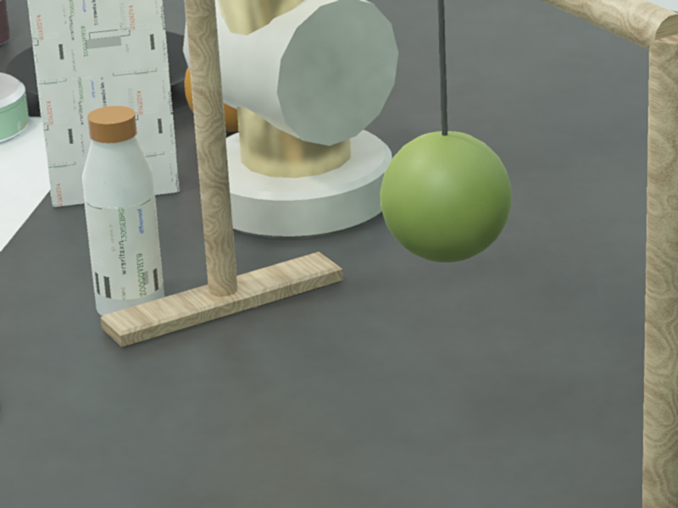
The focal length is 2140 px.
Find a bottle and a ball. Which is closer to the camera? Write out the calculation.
Bottle: at (120, 213), depth ≈ 134.2 cm
Ball: at (446, 196), depth ≈ 105.5 cm
Comparison: 105.5 < 134.2
Closer: ball
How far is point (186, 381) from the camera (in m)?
1.298
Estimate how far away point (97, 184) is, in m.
1.337
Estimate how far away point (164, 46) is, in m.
1.500
